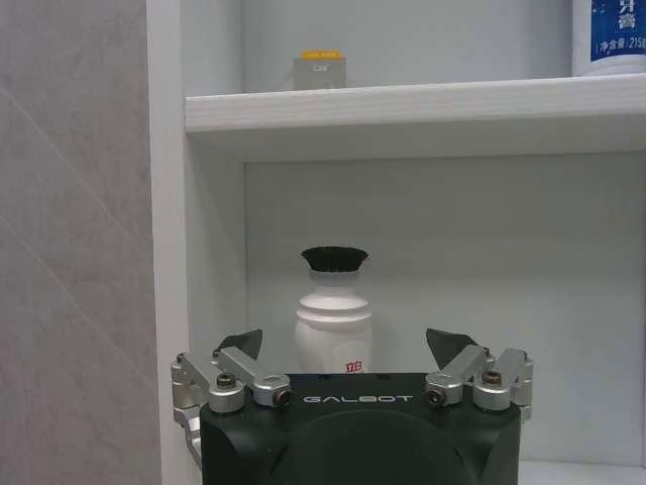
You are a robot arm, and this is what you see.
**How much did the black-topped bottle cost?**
The photo can't tell me that.

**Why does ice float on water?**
Ice floats because it is less dense than liquid water.

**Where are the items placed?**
They are on the shelves of a white cabinet beside a grey wall.

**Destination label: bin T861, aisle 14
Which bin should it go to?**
Bin T861

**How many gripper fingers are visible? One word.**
Two

**ok so the spot at pixel column 537, row 288 and the cabinet at pixel column 404, row 107, which one is further away from the camera in this shot
Reply in plain English.**
My answer is the spot at pixel column 537, row 288.

